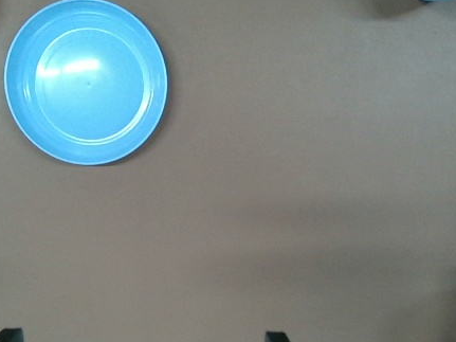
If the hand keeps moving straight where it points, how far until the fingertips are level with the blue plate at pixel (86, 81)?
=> 14.7 inches
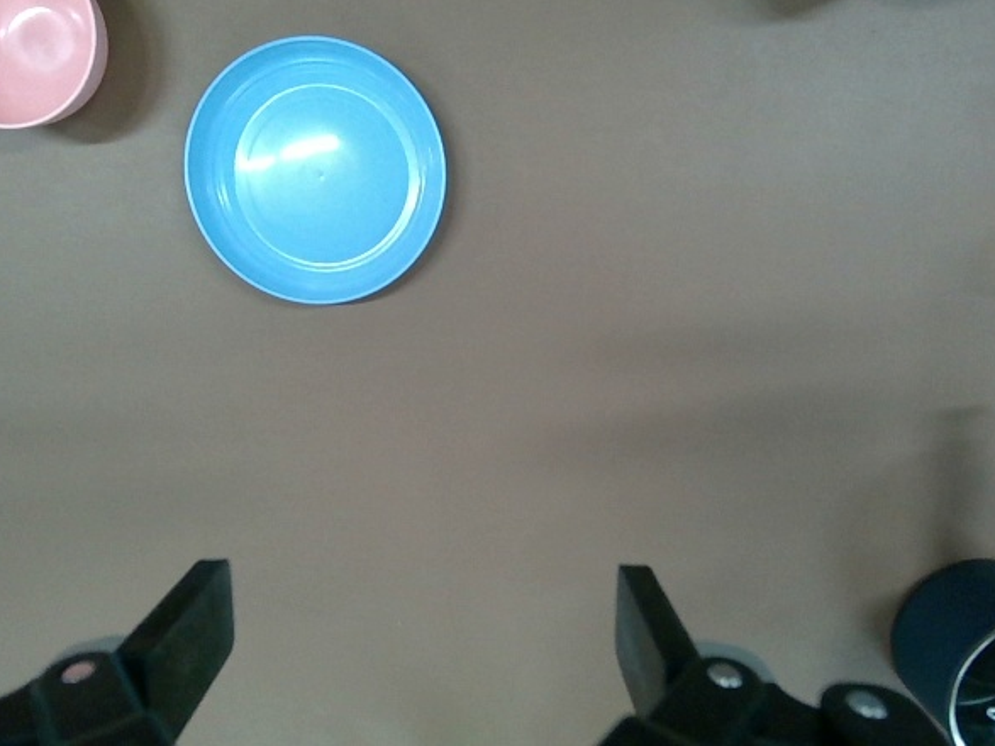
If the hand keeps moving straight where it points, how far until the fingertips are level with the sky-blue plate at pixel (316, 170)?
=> 14.6 inches
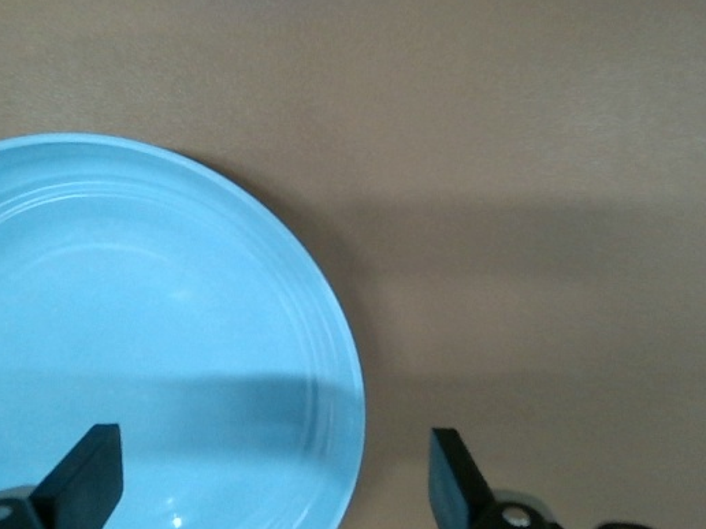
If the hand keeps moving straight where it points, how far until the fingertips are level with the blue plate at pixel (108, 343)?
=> 1.6 inches
